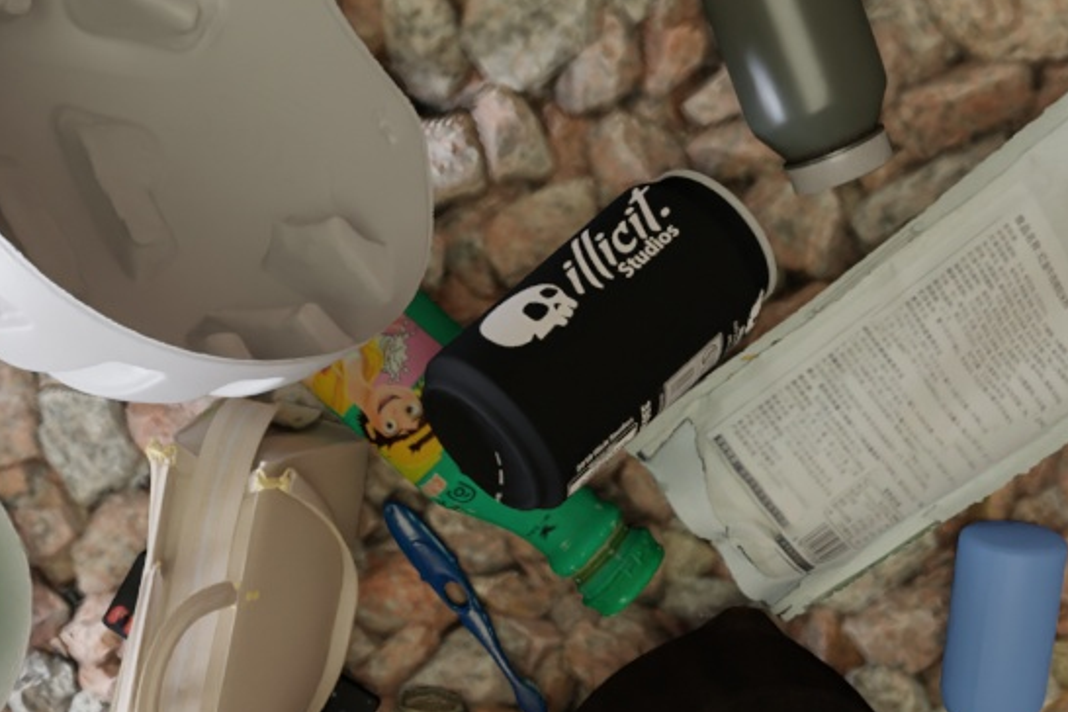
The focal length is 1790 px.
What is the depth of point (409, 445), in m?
0.776
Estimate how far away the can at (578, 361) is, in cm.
75.1
